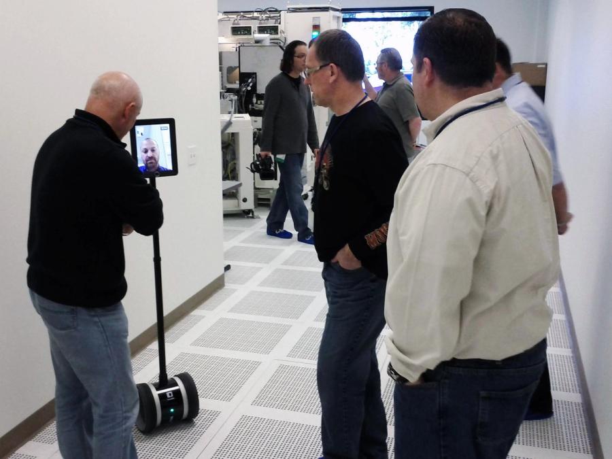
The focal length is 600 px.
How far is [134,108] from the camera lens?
6.05 feet

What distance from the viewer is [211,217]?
4105mm

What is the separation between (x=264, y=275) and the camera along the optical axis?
461 cm

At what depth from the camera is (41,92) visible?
244 cm

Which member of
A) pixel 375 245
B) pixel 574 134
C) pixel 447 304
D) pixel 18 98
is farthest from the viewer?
pixel 574 134

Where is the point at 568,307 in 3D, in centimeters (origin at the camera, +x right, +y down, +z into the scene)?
(164, 49, 376)

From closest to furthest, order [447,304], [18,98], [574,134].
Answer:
1. [447,304]
2. [18,98]
3. [574,134]

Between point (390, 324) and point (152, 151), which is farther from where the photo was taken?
point (152, 151)

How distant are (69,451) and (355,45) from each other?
1631mm

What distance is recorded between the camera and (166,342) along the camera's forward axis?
11.2 ft

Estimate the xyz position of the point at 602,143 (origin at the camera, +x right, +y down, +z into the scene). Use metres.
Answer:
(1.39, -0.41, 2.83)

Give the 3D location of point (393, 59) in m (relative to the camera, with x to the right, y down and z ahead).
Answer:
(0.68, -1.32, 4.66)

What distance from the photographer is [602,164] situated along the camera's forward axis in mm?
2754

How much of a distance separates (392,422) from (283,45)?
5.58 m

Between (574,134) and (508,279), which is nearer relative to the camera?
(508,279)

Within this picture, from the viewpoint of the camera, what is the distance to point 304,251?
17.2ft

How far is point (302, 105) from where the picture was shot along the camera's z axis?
17.3ft

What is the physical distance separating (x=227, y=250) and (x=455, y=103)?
413 cm

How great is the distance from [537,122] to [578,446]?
1320mm

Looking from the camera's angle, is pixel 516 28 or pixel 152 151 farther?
pixel 516 28

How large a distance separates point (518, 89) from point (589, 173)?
3.48ft

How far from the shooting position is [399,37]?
10320 mm

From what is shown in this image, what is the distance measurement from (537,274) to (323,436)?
1.17 metres
